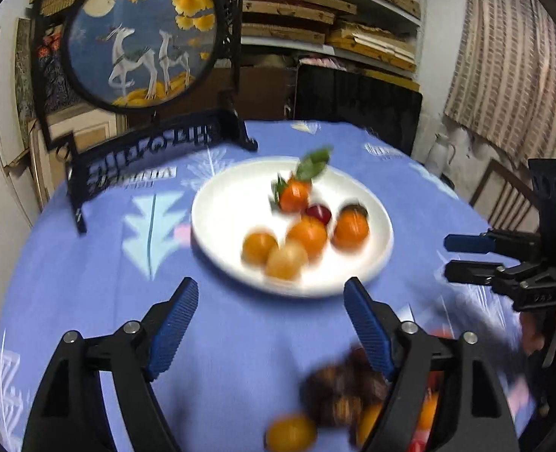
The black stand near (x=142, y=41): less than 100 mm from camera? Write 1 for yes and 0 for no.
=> 0
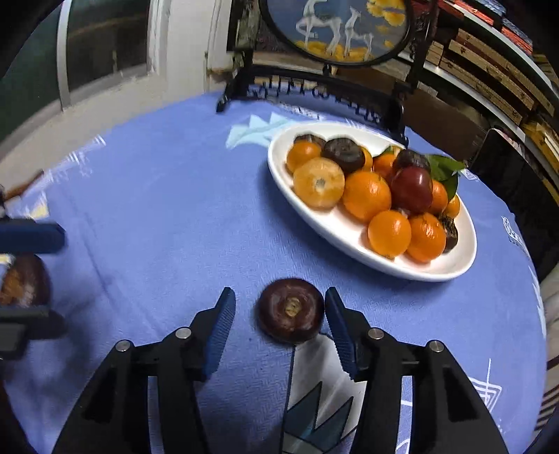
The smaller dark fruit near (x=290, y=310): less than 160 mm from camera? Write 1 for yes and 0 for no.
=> 1
